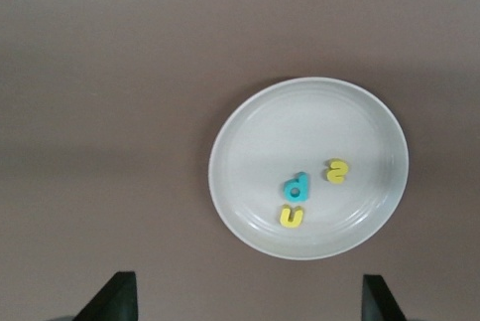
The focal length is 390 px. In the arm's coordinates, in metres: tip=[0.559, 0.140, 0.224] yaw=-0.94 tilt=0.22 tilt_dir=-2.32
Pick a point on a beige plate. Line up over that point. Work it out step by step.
Beige plate: pixel (245, 115)
Going straight down, the gripper lands at: (254, 129)
Error right in the picture ≈ -0.008 m
Error up in the picture ≈ 0.016 m
Picture right, in the arm's axes = (cos(yaw), sin(yaw)) = (cos(-0.94), sin(-0.94)) = (0.590, -0.808)
Picture up, in the arm's axes = (-sin(yaw), cos(yaw)) = (0.808, 0.590)
Move = error right · picture right + error up · picture up = -0.008 · (0.590, -0.808) + 0.016 · (0.808, 0.590) = (0.008, 0.016) m
New position = tip + move = (0.559, 0.140) + (0.008, 0.016) = (0.567, 0.156) m
Distance to move = √(0.008² + 0.016²) = 0.018 m
Lined up before moving (within 0.02 m)? 0.018 < 0.02, so yes
